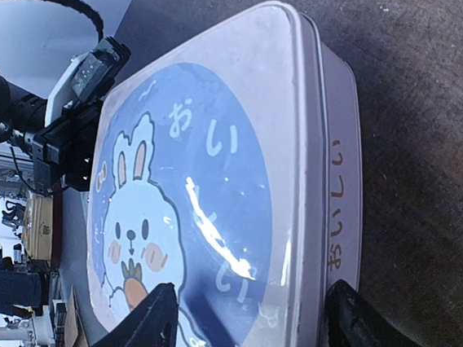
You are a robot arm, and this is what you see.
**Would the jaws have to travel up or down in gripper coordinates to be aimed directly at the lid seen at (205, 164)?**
Up.

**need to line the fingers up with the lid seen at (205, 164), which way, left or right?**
Left.

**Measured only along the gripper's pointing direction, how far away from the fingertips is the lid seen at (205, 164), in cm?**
~2.6 cm.

